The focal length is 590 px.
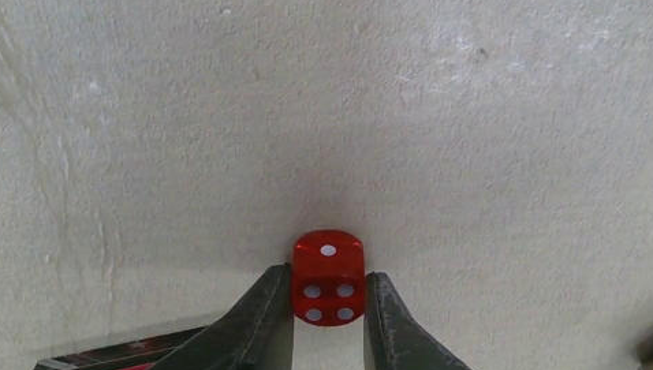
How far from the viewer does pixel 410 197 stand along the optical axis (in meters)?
0.15

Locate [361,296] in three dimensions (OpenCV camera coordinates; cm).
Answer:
(0.8, 2.7, 14.0)

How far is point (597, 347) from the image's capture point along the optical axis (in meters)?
0.18

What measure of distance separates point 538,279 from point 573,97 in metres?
0.06

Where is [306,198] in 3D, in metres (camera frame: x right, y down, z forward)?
(-0.005, 0.003, 0.145)

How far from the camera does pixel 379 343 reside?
3.84 inches

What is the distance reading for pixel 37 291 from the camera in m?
0.16

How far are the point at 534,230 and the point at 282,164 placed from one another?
6.9cm

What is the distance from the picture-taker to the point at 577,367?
186 millimetres

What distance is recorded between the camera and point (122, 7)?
0.12 meters

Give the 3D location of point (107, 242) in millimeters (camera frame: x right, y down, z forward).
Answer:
(-55, 14, 151)

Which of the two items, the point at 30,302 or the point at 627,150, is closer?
the point at 627,150

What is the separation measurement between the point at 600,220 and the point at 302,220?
0.257 feet

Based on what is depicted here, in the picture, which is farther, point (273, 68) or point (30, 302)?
point (30, 302)

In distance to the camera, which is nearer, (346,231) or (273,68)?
(273,68)

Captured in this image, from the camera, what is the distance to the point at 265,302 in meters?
0.12

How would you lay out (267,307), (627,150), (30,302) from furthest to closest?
(30,302)
(627,150)
(267,307)

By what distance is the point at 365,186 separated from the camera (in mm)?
144

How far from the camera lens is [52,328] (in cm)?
16.7

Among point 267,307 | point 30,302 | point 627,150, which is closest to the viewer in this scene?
point 267,307

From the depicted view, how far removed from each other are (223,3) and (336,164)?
0.04 meters

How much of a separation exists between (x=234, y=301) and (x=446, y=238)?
60 millimetres

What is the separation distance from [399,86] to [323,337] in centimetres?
5.9
